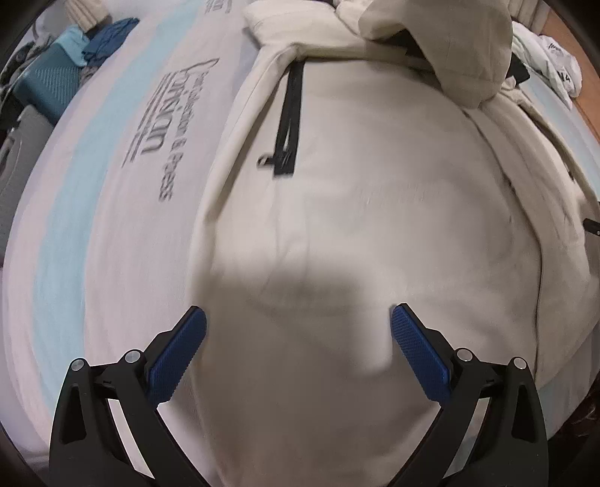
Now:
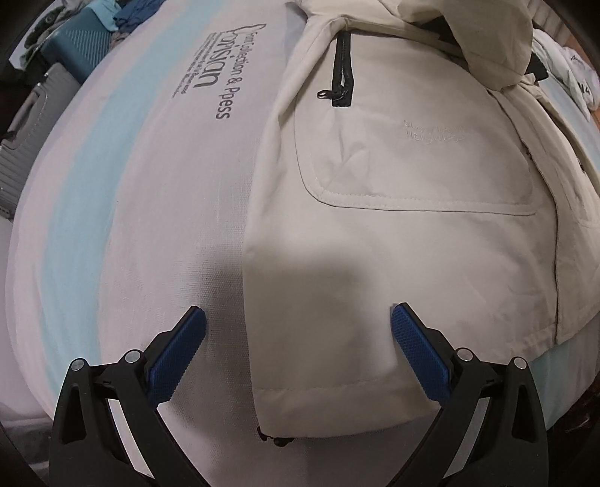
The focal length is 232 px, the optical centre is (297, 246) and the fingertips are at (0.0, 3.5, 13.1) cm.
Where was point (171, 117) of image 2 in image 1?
[120, 195]
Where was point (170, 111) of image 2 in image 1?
[120, 186]
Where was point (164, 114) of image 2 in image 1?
[115, 188]
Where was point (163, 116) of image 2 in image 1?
[114, 192]
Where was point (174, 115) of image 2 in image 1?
[123, 193]
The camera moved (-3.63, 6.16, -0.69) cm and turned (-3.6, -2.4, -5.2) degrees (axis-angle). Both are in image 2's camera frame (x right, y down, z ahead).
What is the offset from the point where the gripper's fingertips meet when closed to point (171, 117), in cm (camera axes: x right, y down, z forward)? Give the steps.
Same point in image 1: (120, 195)
Lens distortion: too large to triangulate
Depth ≈ 19.1 cm
Right of the camera ≈ -13.5 cm
Down from the camera ≈ -13.8 cm
From the fingertips = (right, down, depth) - fingertips = (-13.5, -13.8, 19.1) - (0.0, 3.5, 13.1) = (-13.5, -17.3, 6.0) cm
Between the fingers? no
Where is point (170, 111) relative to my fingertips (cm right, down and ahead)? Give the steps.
Same point in image 1: (120, 186)
Lens distortion: too large to triangulate
Depth ≈ 19.5 cm
Right of the camera ≈ -14.0 cm
Down from the camera ≈ -15.0 cm
From the fingertips = (right, down, depth) - fingertips = (-14.0, -15.0, 19.5) - (0.0, 3.5, 13.1) = (-14.0, -18.5, 6.4) cm
Between the fingers? no
